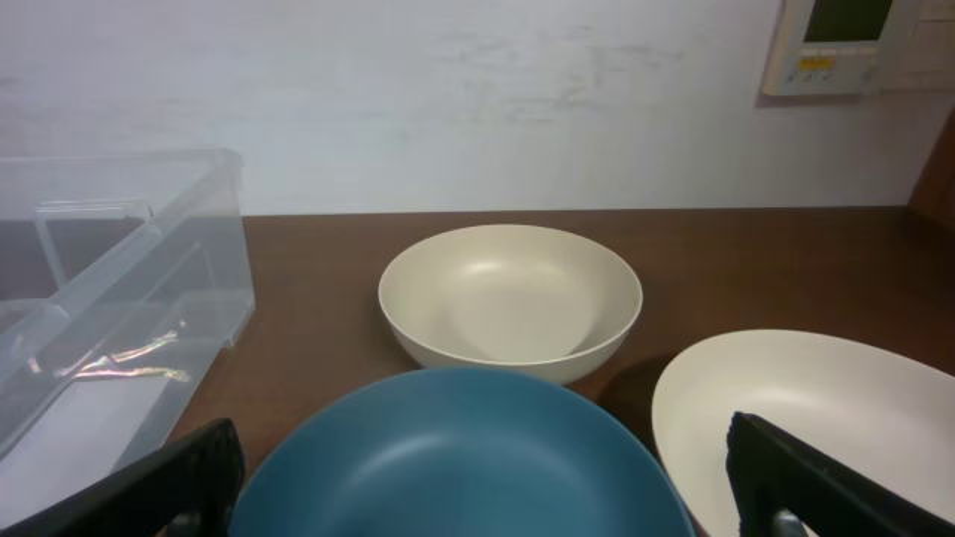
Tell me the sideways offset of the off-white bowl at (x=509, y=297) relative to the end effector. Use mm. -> 31 millimeters to the right, approximately.
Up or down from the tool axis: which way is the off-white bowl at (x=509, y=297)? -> The gripper should go down.
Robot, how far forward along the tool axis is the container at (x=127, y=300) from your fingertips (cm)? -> Something like 14.7 centimeters.
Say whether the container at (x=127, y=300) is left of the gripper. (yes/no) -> yes
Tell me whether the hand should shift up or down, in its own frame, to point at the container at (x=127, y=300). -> It's down in the gripper's frame.
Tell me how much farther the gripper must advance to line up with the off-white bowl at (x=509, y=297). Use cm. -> Close to 32.1 centimeters.
